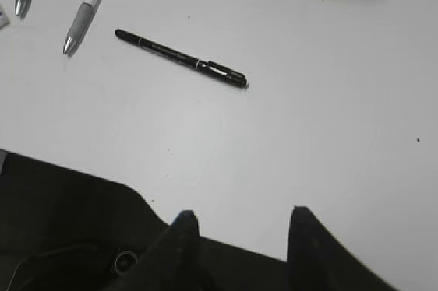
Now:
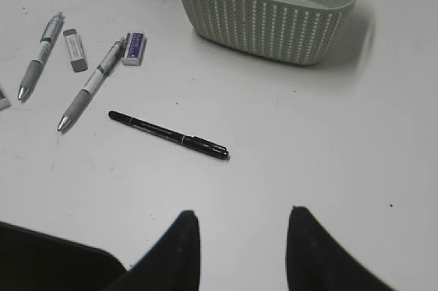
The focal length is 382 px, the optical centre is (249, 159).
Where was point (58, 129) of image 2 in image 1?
[64, 52]
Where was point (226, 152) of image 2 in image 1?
[244, 81]
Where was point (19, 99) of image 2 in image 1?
[17, 15]
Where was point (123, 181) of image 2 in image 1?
[137, 111]
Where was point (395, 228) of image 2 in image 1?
[419, 166]
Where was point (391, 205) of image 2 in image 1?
[418, 141]
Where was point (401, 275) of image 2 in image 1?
[419, 214]
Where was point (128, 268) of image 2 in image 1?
[149, 202]
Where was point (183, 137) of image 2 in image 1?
[197, 62]
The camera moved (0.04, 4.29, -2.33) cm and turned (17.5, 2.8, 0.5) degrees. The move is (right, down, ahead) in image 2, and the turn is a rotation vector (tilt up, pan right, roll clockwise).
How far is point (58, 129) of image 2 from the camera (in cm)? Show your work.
Match in image 1: (64, 52)
Lens distortion: small
Corrected for the turn = (64, 52) rotated by (-17.5, -2.8, -0.5) degrees = (47, 172)
Disparity in y = 172 - 129 = 43 px
Pixels from centre = 172 - 159 = 13 px
Depth = (focal length · move down - pixels from centre · move ahead) / disparity = (382 · 4.29 - 13 · (-2.33)) / 43 = (1638.78 - (-30.29)) / 43 = 1669.07 / 43 = 38.8 cm
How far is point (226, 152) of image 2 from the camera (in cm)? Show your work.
Match in image 1: (244, 81)
Lens distortion: small
Corrected for the turn = (244, 81) rotated by (-17.5, -2.8, -0.5) degrees = (225, 199)
Disparity in y = 199 - 152 = 47 px
Pixels from centre = 199 - 159 = 40 px
Depth = (focal length · move down - pixels from centre · move ahead) / disparity = (382 · 4.29 - 40 · (-2.33)) / 47 = (1638.78 - (-93.2)) / 47 = 1731.98 / 47 = 36.9 cm
